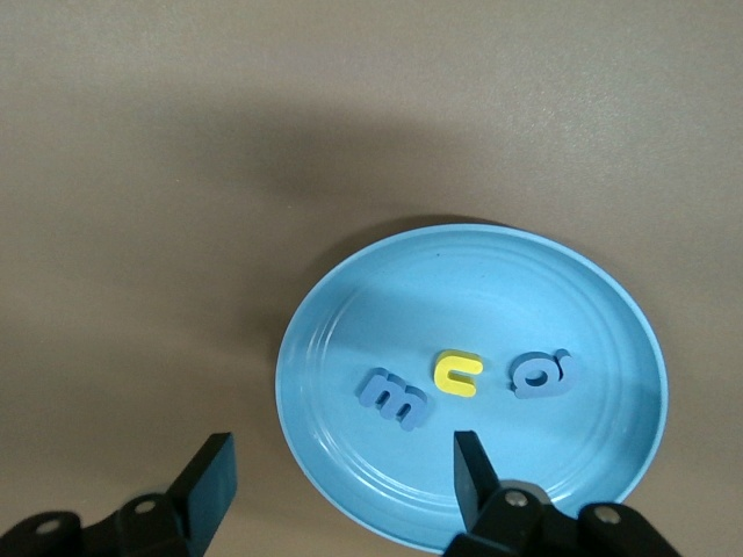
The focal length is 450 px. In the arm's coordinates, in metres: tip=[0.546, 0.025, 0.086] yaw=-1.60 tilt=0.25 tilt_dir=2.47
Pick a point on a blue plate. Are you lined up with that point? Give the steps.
Blue plate: pixel (348, 335)
Where the gripper would land: (377, 340)
Gap right in the image ~ -0.015 m
Gap up in the image ~ 0.003 m
Image right, in the arm's axes = (cos(yaw), sin(yaw)) = (cos(-1.60), sin(-1.60)) = (-0.029, -1.000)
Image up, in the arm's axes = (-sin(yaw), cos(yaw)) = (1.000, -0.029)
Move = gap right * image right + gap up * image up = -0.015 * (-0.029, -1.000) + 0.003 * (1.000, -0.029) = (0.003, 0.015) m
Target = tip + move = (0.546, 0.025) + (0.003, 0.015) = (0.549, 0.040) m
Distance to move = sqrt(0.003**2 + 0.015**2) = 0.015 m
Lined up (within 0.02 m)? 0.015 < 0.02, so yes
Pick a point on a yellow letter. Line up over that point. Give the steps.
Yellow letter: pixel (456, 371)
Where the gripper would land: (377, 340)
Gap right in the image ~ 0.044 m
Gap up in the image ~ -0.016 m
Image right, in the arm's axes = (cos(yaw), sin(yaw)) = (cos(-1.60), sin(-1.60)) = (-0.029, -1.000)
Image up, in the arm's axes = (-sin(yaw), cos(yaw)) = (1.000, -0.029)
Move = gap right * image right + gap up * image up = 0.044 * (-0.029, -1.000) + (-0.016) * (1.000, -0.029) = (-0.017, -0.044) m
Target = tip + move = (0.546, 0.025) + (-0.017, -0.044) = (0.529, -0.019) m
Distance to move = sqrt((-0.017)**2 + (-0.044)**2) = 0.047 m
Already lined up (within 0.02 m)? 0.047 >= 0.02, so no
